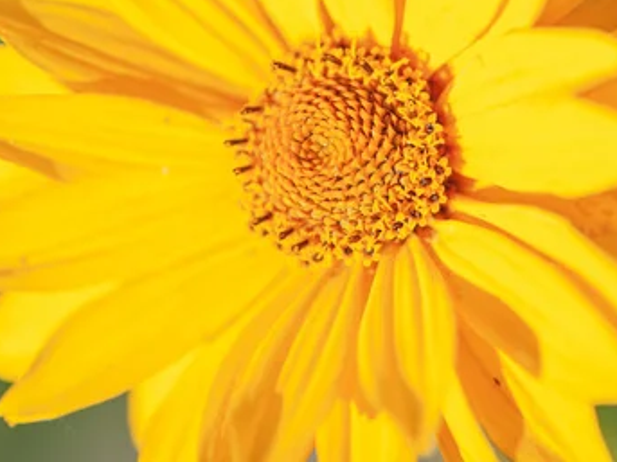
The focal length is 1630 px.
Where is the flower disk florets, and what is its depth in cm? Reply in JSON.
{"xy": [342, 155], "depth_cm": 12.5}
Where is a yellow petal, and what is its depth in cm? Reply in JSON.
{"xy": [92, 231], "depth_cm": 12.5}
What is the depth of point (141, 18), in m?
0.12
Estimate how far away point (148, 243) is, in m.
0.13
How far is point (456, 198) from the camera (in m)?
0.12
